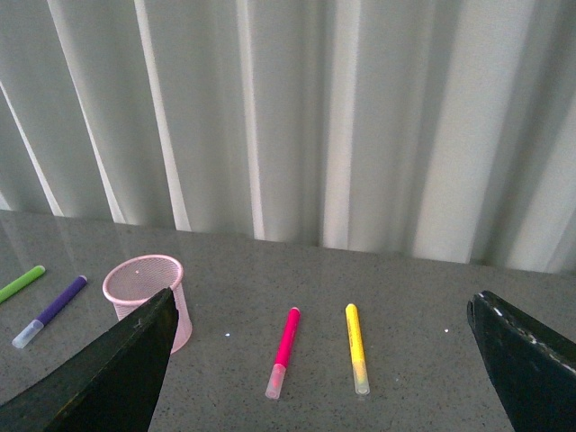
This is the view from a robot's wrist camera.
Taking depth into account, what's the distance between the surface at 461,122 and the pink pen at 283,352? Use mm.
They're about 393 mm apart.
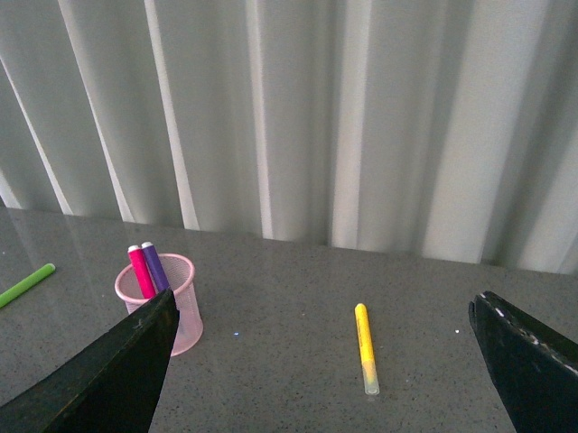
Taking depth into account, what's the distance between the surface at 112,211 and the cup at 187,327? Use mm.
They're about 466 mm apart.
